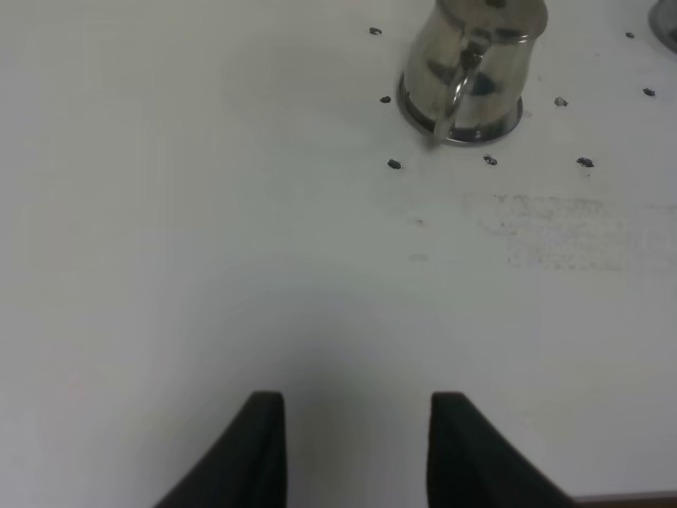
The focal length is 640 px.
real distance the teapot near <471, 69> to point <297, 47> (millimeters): 157
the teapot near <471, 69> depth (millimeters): 413
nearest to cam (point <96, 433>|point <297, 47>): point <96, 433>
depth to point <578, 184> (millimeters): 449
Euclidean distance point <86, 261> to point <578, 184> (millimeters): 329
